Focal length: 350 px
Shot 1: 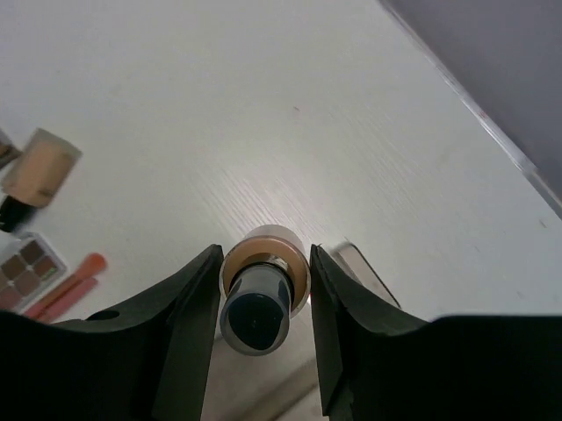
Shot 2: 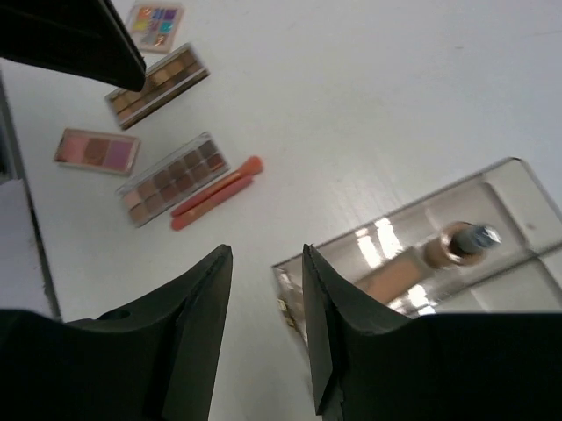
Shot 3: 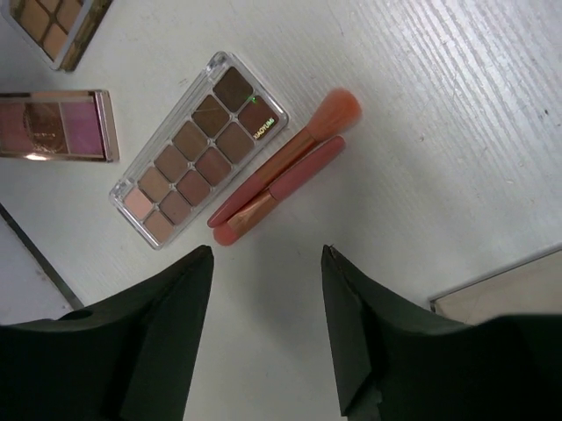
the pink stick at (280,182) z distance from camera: 19.5 centimetres
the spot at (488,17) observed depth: 15.0 centimetres
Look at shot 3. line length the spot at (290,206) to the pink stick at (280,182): 1.9 centimetres
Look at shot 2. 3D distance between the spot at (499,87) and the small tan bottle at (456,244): 20.6 centimetres
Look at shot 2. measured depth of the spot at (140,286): 37.2 centimetres
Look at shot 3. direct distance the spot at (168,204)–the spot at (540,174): 21.1 centimetres
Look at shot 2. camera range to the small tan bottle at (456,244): 26.6 centimetres
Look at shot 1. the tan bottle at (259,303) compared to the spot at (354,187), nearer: the tan bottle at (259,303)
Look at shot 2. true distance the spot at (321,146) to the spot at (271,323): 19.3 centimetres
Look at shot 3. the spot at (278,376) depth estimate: 25.3 centimetres
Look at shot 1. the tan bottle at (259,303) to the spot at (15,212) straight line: 33.0 centimetres
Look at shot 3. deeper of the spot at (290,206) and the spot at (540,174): the spot at (290,206)
